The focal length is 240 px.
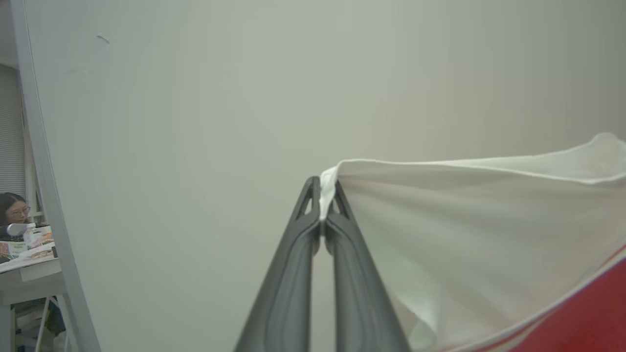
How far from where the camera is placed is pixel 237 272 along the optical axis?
15.23 inches

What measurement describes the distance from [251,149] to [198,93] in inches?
4.64

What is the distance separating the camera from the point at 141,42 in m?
0.360

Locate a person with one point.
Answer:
(14, 210)

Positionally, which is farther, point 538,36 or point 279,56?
point 538,36

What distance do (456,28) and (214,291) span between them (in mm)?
603

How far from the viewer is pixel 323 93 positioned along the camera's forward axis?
38.0 cm

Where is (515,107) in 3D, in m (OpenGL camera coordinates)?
(0.373, 0.110, -0.426)

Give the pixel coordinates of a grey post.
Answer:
[44, 195]

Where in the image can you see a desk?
(29, 278)

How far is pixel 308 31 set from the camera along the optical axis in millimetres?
374

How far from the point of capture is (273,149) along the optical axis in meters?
0.386

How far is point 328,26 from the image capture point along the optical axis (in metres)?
0.377

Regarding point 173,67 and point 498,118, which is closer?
point 173,67

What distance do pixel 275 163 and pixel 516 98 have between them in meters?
0.453

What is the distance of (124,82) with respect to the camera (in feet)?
1.183

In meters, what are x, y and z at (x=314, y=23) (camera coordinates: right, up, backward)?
(0.004, 0.229, -0.375)

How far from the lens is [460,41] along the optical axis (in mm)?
405

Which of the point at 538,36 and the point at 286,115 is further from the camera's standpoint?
the point at 538,36

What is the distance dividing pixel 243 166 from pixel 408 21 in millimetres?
363

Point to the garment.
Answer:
[489, 234]
